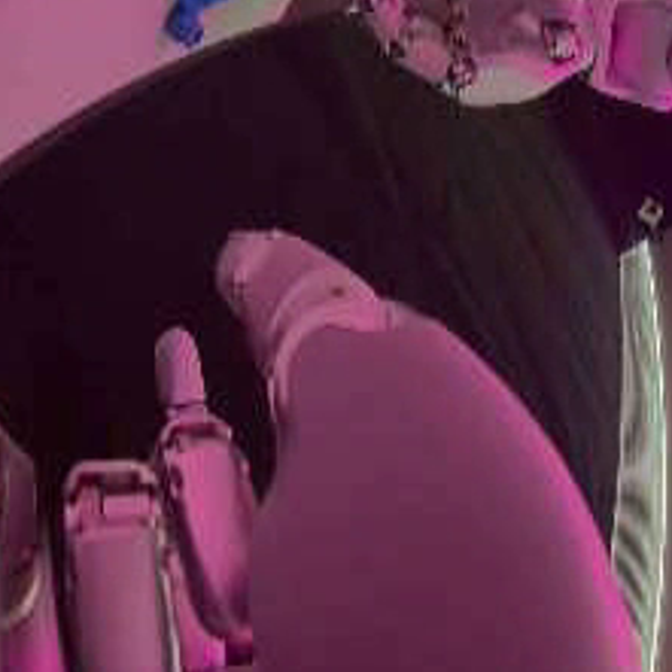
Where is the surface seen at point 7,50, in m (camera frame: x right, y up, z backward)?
(-0.136, 0.108, -0.128)

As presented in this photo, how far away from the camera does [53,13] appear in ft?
0.453

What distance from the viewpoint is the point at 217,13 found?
0.856 ft

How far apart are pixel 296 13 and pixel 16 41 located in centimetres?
30.8

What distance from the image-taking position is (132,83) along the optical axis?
23.6 cm

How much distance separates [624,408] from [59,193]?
246.6 centimetres

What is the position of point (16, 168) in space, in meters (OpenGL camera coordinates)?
(-0.178, 0.085, -0.184)

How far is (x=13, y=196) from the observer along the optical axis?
0.184 metres

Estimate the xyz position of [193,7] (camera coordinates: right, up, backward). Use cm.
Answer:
(-7.8, 15.8, -20.6)

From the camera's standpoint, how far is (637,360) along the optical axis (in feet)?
6.538

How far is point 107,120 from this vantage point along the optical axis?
23.4 cm

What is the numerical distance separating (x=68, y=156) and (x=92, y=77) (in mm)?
43

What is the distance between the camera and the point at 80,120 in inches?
8.42

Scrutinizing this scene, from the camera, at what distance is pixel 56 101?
182 mm

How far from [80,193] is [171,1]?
11.0 centimetres

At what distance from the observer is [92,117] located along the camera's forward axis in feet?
0.730
